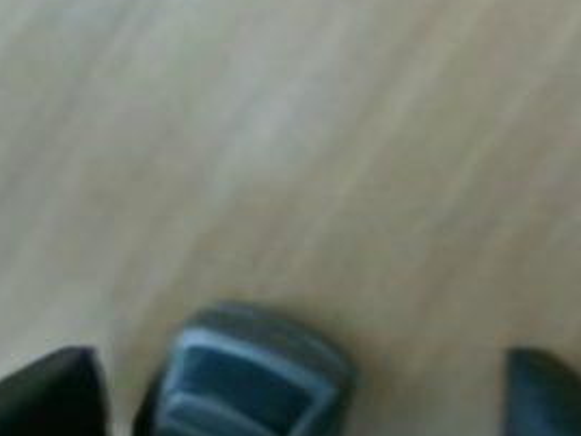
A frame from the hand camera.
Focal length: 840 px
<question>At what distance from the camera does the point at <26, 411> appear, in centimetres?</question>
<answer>It's roughly 10.3 cm from the lens.</answer>
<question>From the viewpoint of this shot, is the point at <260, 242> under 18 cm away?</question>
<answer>Yep.</answer>
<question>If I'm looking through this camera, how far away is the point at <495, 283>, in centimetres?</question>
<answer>Its depth is about 11.0 cm.</answer>
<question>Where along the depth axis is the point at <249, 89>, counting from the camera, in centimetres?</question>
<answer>It's about 11.0 cm away.</answer>
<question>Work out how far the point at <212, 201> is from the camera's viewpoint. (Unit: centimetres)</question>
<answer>Approximately 11.5 cm.</answer>
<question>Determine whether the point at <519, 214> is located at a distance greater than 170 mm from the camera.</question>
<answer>Nope.</answer>
